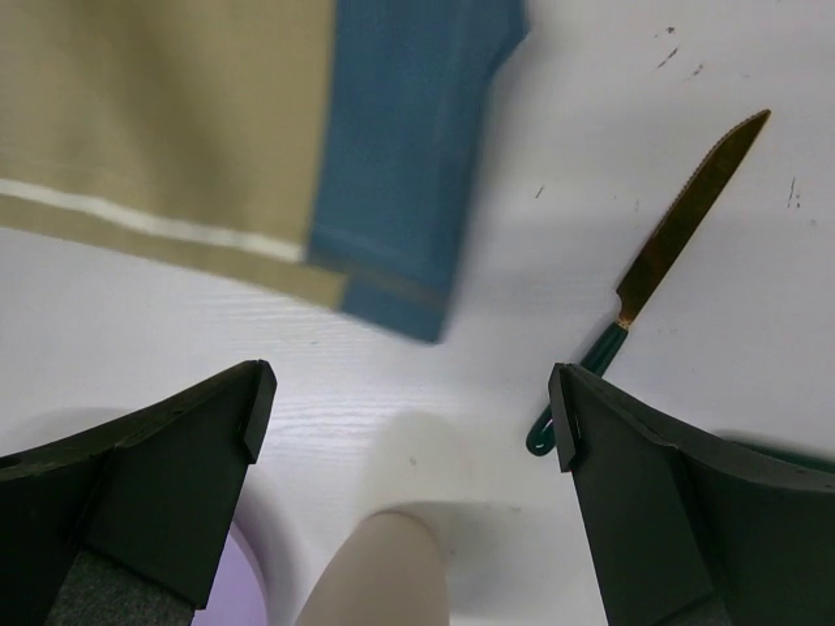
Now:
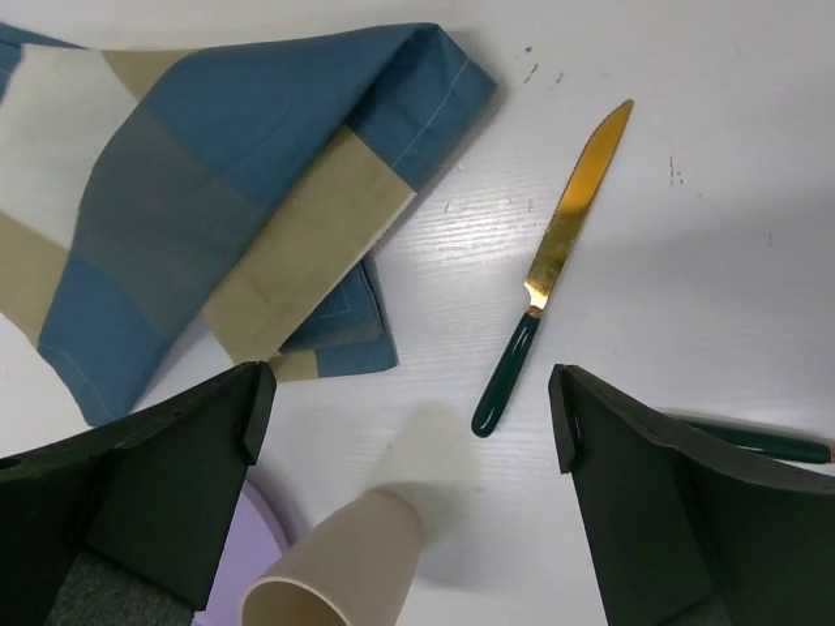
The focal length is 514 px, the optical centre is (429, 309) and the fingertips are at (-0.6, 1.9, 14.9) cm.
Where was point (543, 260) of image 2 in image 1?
[641, 267]
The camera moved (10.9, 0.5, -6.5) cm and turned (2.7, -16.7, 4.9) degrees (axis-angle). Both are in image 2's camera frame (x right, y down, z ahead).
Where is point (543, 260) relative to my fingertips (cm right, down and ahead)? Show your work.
Same point in image 1: (641, 267)
Lens distortion: small
Corrected for the turn = (641, 267) rotated by (-2.7, 16.7, -4.9) degrees = (841, 257)
Shift in x = 841 - 543 = 298 px
Pixels from centre = 841 - 429 = 412 px
Depth = (focal length * move right - pixels from centre * move ahead) / shift = (514 * 10.9 - 412 * (-6.5)) / 298 = (5602.6 - (-2678)) / 298 = 8280.6 / 298 = 27.8 cm
Right of the camera = (x - centre x) * depth / focal length = (543 - 429) * 27.8 / 514 = 6.2 cm
Down from the camera = (y - centre y) * depth / focal length = (260 - 309) * 27.8 / 514 = -2.7 cm
Offset = (right, down, depth) - fingertips = (6.2, -2.7, 27.8) - (-0.6, 1.9, 14.9) = (6.8, -4.6, 12.9) cm
If I closed now, would that point be between the fingertips? no
